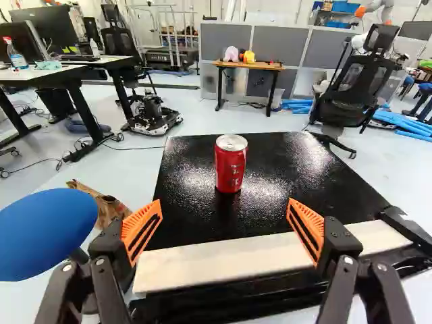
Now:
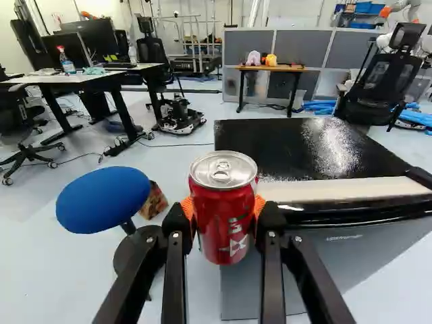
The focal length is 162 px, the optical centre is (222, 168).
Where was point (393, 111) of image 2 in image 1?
[365, 114]
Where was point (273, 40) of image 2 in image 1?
[251, 35]
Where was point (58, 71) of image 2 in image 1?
[7, 65]
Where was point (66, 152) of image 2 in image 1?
[20, 158]
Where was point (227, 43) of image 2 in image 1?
[204, 37]
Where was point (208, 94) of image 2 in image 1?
[186, 90]
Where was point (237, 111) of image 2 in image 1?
[216, 110]
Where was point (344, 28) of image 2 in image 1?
[321, 26]
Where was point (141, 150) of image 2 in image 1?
[107, 154]
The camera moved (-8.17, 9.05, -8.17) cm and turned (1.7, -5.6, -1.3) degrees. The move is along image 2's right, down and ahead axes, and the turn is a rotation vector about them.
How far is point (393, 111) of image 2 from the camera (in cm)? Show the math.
Match in image 1: (365, 114)
Lens distortion: too large to triangulate
Estimated depth: about 157.4 cm
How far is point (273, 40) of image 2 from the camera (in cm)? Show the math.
Match in image 1: (251, 35)
Lens distortion: small
Corrected for the turn = (251, 35) rotated by (-1.7, 5.6, 1.3) degrees = (270, 41)
Parallax in x = 270 - 273 = -3 px, too small to triangulate
Estimated depth: about 251.3 cm
